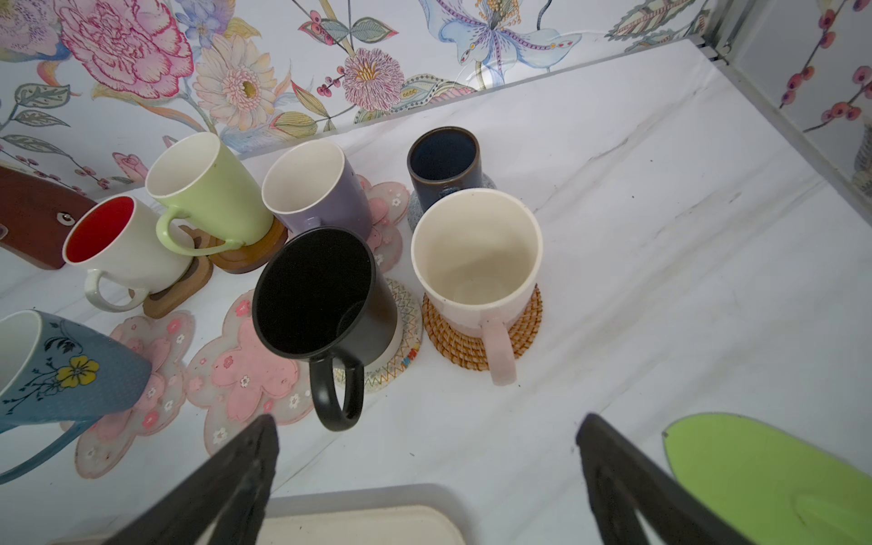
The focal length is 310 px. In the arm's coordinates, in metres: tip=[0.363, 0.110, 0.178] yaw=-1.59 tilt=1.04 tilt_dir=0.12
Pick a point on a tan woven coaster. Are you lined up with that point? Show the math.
Tan woven coaster: pixel (527, 325)
Going straight down, the gripper lands at: (472, 447)
Gap right in the image ≈ 0.055 m
Gap up in the image ≈ 0.083 m
Image right, in the arm's axes = (cos(yaw), sin(yaw)) = (cos(-1.59), sin(-1.59)) = (-0.019, -1.000)
Image up, in the arm's axes = (-sin(yaw), cos(yaw)) = (1.000, -0.019)
Move = gap right × image right + gap up × image up = 0.055 × (-0.019, -1.000) + 0.083 × (1.000, -0.019) = (0.082, -0.057) m
New position = tip + move = (0.363, 0.110) + (0.082, -0.057) = (0.445, 0.053) m
Distance to move = √(0.082² + (-0.057)²) = 0.100 m
Lined up (within 0.02 m)? 0.100 ≥ 0.02, so no
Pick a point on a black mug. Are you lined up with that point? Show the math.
Black mug: pixel (316, 291)
Going straight down, the gripper lands at: (472, 447)
Gap right in the image ≈ -0.117 m
Gap up in the image ≈ 0.109 m
Image right, in the arm's axes = (cos(yaw), sin(yaw)) = (cos(-1.59), sin(-1.59)) = (-0.019, -1.000)
Image up, in the arm's axes = (-sin(yaw), cos(yaw)) = (1.000, -0.019)
Move = gap right × image right + gap up × image up = -0.117 × (-0.019, -1.000) + 0.109 × (1.000, -0.019) = (0.111, 0.115) m
New position = tip + move = (0.363, 0.110) + (0.111, 0.115) = (0.474, 0.225) m
Distance to move = √(0.111² + 0.115²) = 0.160 m
Lined up (within 0.02 m)? 0.160 ≥ 0.02, so no
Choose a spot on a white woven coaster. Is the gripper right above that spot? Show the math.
White woven coaster: pixel (404, 350)
Going straight down, the gripper lands at: (472, 447)
Gap right in the image ≈ -0.053 m
Gap up in the image ≈ 0.072 m
Image right, in the arm's axes = (cos(yaw), sin(yaw)) = (cos(-1.59), sin(-1.59)) = (-0.019, -1.000)
Image up, in the arm's axes = (-sin(yaw), cos(yaw)) = (1.000, -0.019)
Move = gap right × image right + gap up × image up = -0.053 × (-0.019, -1.000) + 0.072 × (1.000, -0.019) = (0.073, 0.052) m
New position = tip + move = (0.363, 0.110) + (0.073, 0.052) = (0.436, 0.162) m
Distance to move = √(0.073² + 0.052²) = 0.090 m
Lined up (within 0.02 m)? 0.090 ≥ 0.02, so no
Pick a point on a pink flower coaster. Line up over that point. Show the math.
Pink flower coaster: pixel (128, 434)
Going straight down, the gripper lands at: (472, 447)
Gap right in the image ≈ -0.337 m
Gap up in the image ≈ 0.015 m
Image right, in the arm's axes = (cos(yaw), sin(yaw)) = (cos(-1.59), sin(-1.59)) = (-0.019, -1.000)
Image up, in the arm's axes = (-sin(yaw), cos(yaw)) = (1.000, -0.019)
Move = gap right × image right + gap up × image up = -0.337 × (-0.019, -1.000) + 0.015 × (1.000, -0.019) = (0.021, 0.337) m
New position = tip + move = (0.363, 0.110) + (0.021, 0.337) = (0.384, 0.447) m
Distance to move = √(0.021² + 0.337²) = 0.338 m
Lined up already (within 0.02 m)? 0.338 ≥ 0.02, so no
